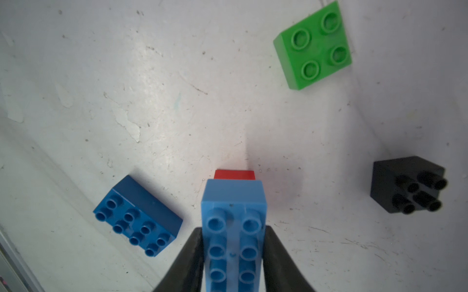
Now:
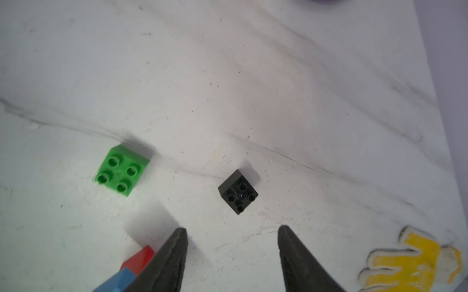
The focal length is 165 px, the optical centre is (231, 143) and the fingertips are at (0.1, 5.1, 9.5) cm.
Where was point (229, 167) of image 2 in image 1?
[410, 146]
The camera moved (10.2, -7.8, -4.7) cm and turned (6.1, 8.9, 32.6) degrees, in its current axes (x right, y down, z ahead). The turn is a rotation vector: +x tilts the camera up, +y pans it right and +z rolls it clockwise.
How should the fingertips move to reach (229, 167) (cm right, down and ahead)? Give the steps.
In image 1: (410, 146)
Lens distortion: small
With the camera's turn undone = (410, 146) rotated by (-6.1, -8.9, -32.6) degrees = (343, 85)
Parallax in x = 343 - 229 = 114 px
Pixels from centre = 343 - 231 = 112 px
Depth = (focal length * move right - pixels from centre * move ahead) / parallax = (165 * 10.2 - 112 * (-4.7)) / 114 = (1683 - (-526.4)) / 114 = 2209.4 / 114 = 19.4 cm
Right of the camera = (x - centre x) * depth / focal length = (229 - 231) * 19.4 / 165 = -0.2 cm
Down from the camera = (y - centre y) * depth / focal length = (167 - 143) * 19.4 / 165 = 2.8 cm
Offset = (right, down, depth) - fingertips = (-0.2, 2.8, 19.4) - (0.1, 5.1, 9.5) = (-0.3, -2.3, 9.9) cm
Between the fingers? no
